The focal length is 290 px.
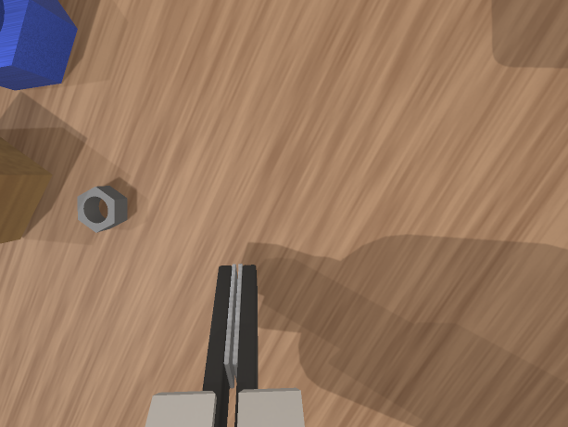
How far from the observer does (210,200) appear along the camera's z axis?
4.48 inches

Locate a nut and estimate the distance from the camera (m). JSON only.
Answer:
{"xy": [94, 213], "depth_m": 0.115}

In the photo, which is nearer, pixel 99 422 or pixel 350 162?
pixel 350 162

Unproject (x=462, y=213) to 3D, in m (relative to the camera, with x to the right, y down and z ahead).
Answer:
(0.063, 0.000, 0.107)

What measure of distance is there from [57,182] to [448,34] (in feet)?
0.53

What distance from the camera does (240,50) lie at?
0.345 feet

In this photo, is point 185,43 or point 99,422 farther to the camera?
point 99,422

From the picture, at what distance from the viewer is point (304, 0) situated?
0.332ft

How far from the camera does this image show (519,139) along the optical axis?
102 mm

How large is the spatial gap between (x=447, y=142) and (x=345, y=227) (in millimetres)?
46

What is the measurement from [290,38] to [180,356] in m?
0.14

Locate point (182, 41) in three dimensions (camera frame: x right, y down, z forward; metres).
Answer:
(-0.039, -0.065, 0.106)

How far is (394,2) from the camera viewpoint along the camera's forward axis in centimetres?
9.9

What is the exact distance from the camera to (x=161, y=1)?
0.344 feet

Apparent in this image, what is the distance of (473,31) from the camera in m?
0.10

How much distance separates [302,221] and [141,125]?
2.94 inches

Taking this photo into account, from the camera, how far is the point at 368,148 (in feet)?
0.35
